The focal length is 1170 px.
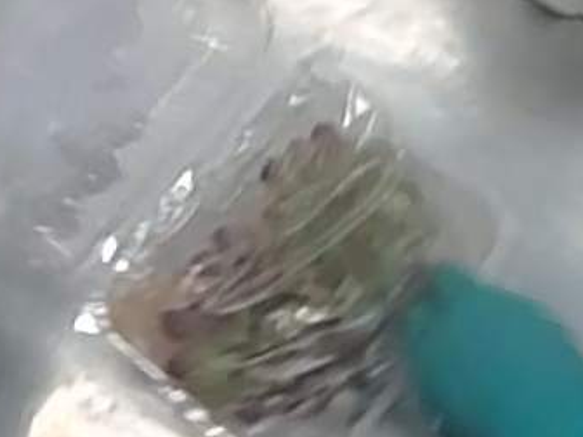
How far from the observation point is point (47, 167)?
564 millimetres

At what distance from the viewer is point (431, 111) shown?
2.212 feet

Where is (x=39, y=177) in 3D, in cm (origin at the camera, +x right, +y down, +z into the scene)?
(-12.3, -2.0, 56.3)

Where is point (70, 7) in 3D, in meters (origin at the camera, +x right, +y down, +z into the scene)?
(-0.106, -0.101, 0.552)

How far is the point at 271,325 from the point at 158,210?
84 mm

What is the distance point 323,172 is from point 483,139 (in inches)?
5.86

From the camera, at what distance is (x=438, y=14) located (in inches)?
27.44

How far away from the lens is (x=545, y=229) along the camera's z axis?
25.82 inches

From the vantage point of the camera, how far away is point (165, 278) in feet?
1.851

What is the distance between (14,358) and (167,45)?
0.248m

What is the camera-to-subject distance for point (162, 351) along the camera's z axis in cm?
55.6

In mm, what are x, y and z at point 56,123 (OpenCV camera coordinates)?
(-115, -46, 563)

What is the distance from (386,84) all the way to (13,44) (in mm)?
227

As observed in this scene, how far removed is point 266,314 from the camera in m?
0.540

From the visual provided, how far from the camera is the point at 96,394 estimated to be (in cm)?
62.2

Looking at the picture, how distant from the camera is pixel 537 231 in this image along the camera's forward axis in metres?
0.653
